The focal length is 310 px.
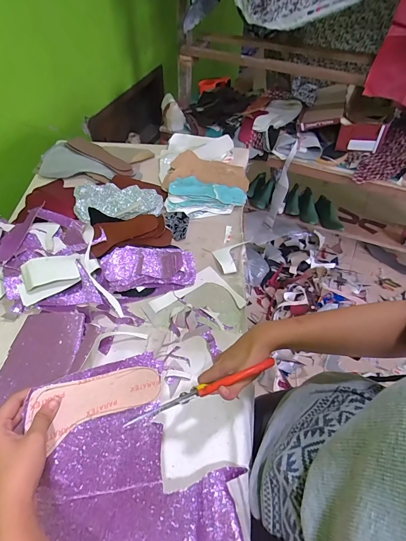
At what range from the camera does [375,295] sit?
1592 millimetres

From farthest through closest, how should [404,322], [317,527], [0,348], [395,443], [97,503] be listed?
[0,348], [404,322], [97,503], [317,527], [395,443]

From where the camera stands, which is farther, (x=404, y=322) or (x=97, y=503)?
(x=404, y=322)

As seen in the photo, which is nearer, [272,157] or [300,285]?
[272,157]

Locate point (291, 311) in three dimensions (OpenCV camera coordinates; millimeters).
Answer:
(413, 191, 1505)

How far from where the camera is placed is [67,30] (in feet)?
4.59

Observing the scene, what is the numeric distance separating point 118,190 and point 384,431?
0.73 metres

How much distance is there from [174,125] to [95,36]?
2.181ft

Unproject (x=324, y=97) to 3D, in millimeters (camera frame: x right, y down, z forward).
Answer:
(503, -729, 1331)

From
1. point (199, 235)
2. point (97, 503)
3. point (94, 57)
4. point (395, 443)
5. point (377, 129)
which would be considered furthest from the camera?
point (94, 57)

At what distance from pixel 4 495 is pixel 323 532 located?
11.17 inches

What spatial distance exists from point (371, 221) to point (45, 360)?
1.56m

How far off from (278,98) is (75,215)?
103.0 cm

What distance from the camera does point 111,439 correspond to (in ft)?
1.24

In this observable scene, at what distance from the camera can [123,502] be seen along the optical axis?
37.0 cm

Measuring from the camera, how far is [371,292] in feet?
5.25

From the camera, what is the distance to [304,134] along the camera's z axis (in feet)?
3.89

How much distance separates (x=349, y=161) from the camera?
1157mm

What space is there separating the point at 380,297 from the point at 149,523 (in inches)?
59.66

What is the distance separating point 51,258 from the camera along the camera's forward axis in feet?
2.04

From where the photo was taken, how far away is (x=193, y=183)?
82.3cm

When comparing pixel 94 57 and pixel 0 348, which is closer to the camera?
pixel 0 348

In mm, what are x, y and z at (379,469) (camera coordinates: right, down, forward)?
(132, 150, 248)
